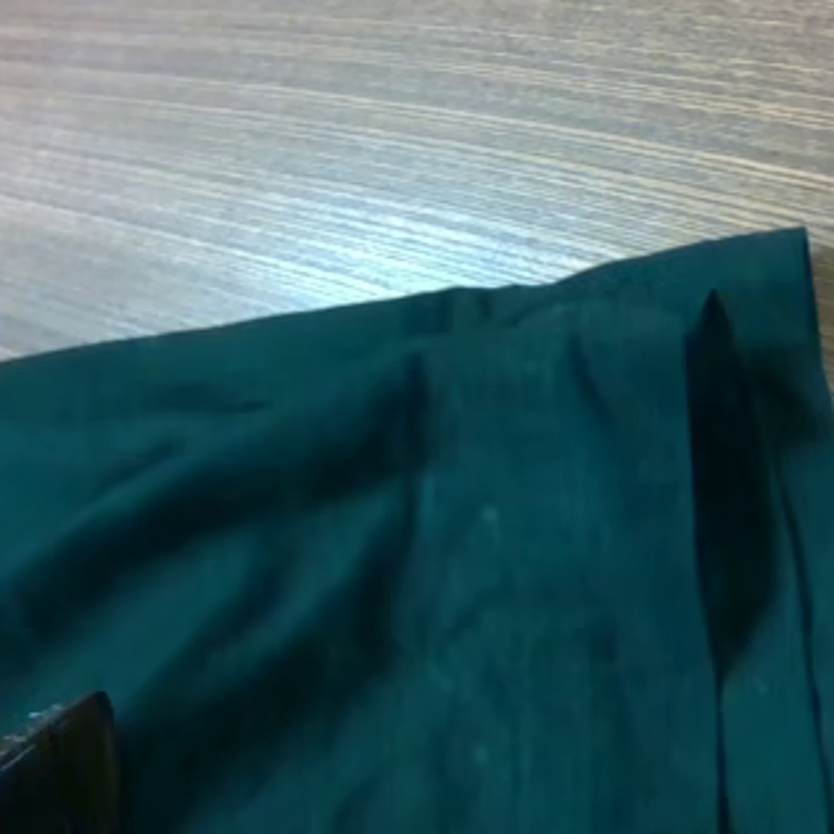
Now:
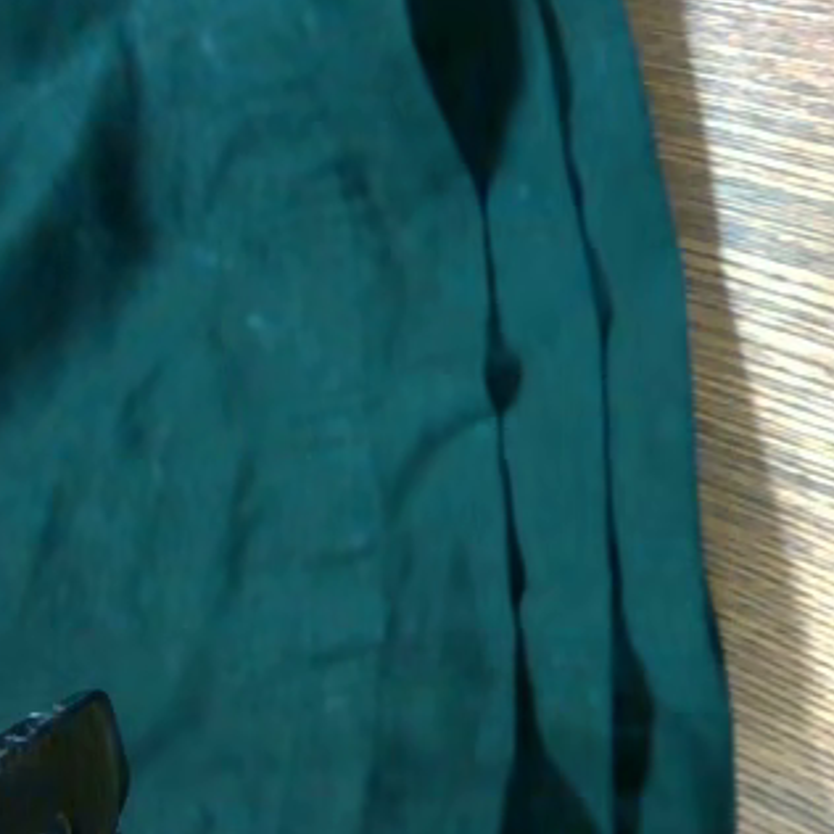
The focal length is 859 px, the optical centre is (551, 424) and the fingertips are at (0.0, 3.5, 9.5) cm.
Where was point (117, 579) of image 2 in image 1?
out of view
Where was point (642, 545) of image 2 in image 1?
out of view
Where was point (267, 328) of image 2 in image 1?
[492, 765]
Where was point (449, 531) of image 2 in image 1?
out of view
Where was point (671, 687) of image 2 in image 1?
out of view
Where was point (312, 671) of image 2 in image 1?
out of view
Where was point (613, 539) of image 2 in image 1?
out of view
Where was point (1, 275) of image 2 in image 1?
[253, 682]
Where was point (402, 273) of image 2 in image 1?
[635, 741]
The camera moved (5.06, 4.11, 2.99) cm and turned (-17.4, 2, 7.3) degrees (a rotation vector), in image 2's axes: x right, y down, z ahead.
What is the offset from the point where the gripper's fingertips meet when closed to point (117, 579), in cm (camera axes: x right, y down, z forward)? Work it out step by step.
Match in image 1: out of view, so can't triangulate
Depth by eye ≈ 19.6 cm
Right of the camera = (x − centre x) × depth ÷ focal length = (117 − 551) × 19.6 ÷ 859 = -9.9 cm
Down from the camera = (y − centre y) × depth ÷ focal length = (579 − 424) × 19.6 ÷ 859 = 3.5 cm
Offset = (right, down, depth) − fingertips = (-9.9, 3.5, 19.6) − (0.0, 3.5, 9.5) = (-9.9, 0.0, 10.1) cm
If I closed now, would that point be between the fingertips? no
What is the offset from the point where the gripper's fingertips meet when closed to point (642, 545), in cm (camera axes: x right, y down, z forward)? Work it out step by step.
Match in image 1: out of view, so can't triangulate
Depth by eye ≈ 16.2 cm
Right of the camera = (x − centre x) × depth ÷ focal length = (642 − 551) × 16.2 ÷ 859 = 1.7 cm
Down from the camera = (y − centre y) × depth ÷ focal length = (545 − 424) × 16.2 ÷ 859 = 2.3 cm
Offset = (right, down, depth) − fingertips = (1.7, 2.3, 16.2) − (0.0, 3.5, 9.5) = (1.7, -1.2, 6.7) cm
If I closed now, would that point be between the fingertips? no
